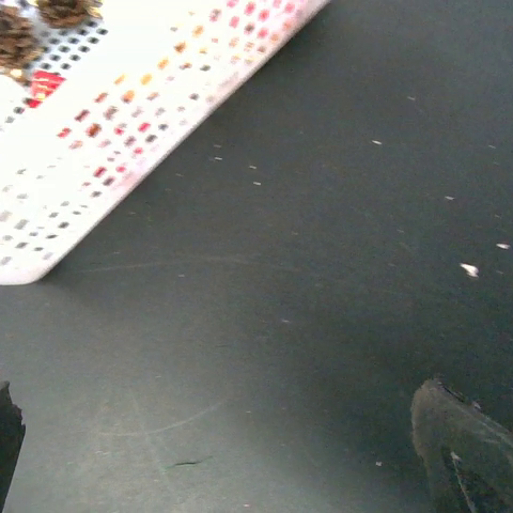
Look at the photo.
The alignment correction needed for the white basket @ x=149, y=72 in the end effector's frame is 2.9 cm left and 6.5 cm up.
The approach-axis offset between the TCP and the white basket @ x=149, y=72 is 12.0 cm.
